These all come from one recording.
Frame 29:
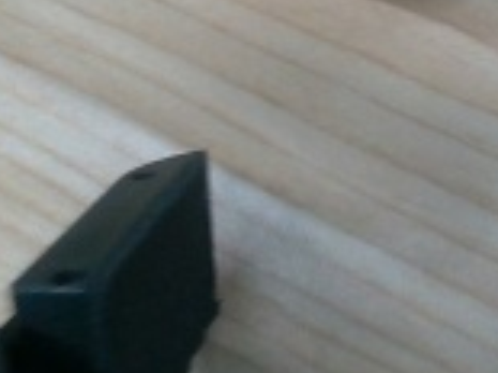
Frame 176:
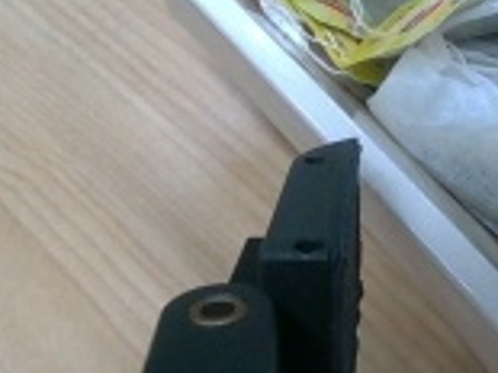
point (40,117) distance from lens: 20 cm
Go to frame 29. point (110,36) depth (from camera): 13 cm
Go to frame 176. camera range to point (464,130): 12 cm
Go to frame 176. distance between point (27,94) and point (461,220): 13 cm
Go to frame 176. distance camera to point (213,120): 19 cm
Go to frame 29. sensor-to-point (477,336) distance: 10 cm
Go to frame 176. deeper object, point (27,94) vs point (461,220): Point (27,94)
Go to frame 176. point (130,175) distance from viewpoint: 19 cm
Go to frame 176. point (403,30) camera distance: 14 cm
